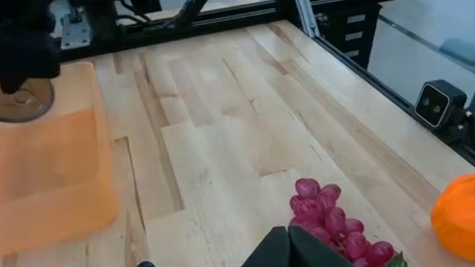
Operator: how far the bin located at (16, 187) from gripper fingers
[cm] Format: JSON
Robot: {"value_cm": 39.8}
